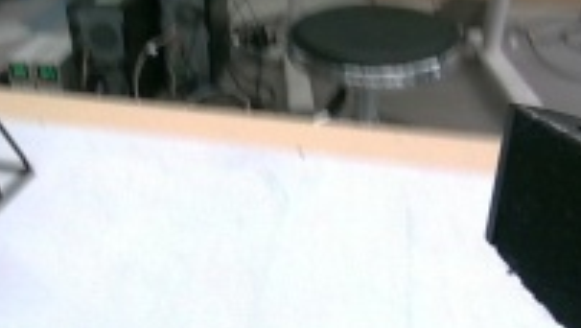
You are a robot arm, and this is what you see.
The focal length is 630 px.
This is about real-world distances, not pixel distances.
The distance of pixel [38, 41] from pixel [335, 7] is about 102.7 centimetres.
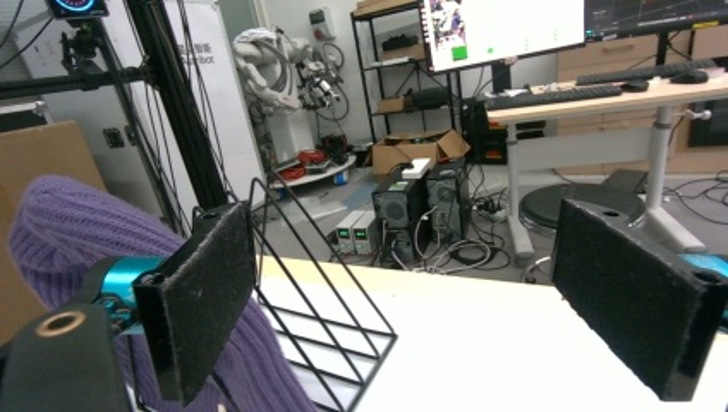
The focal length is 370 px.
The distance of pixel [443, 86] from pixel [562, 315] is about 277.6 centimetres.
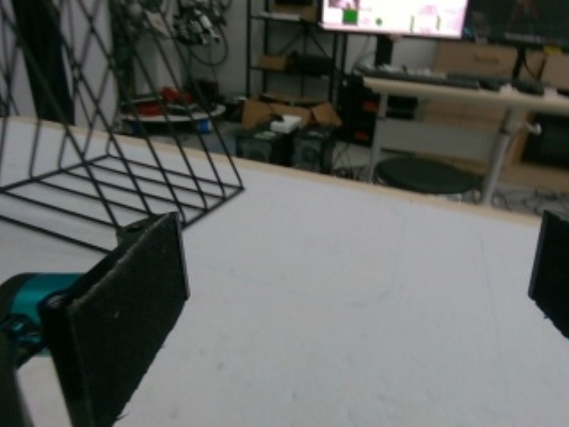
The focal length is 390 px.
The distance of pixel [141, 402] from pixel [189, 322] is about 5.6 centimetres.
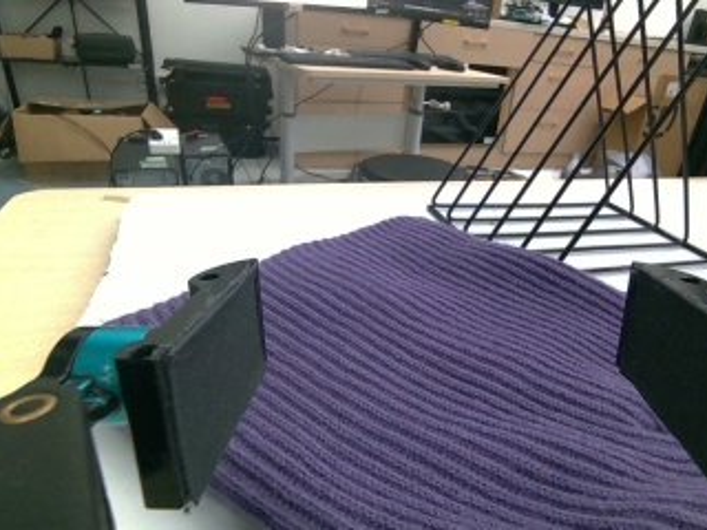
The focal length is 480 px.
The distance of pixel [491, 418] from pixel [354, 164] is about 259.2 centimetres.
